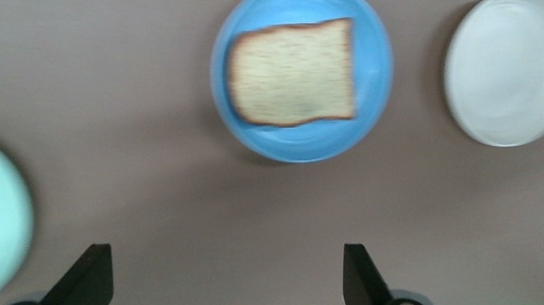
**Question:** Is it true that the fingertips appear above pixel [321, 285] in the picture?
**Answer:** Yes

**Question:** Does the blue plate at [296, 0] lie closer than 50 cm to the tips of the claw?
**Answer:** Yes

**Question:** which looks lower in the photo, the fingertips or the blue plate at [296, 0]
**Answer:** The fingertips

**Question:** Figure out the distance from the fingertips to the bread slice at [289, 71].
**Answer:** About 27.2 cm

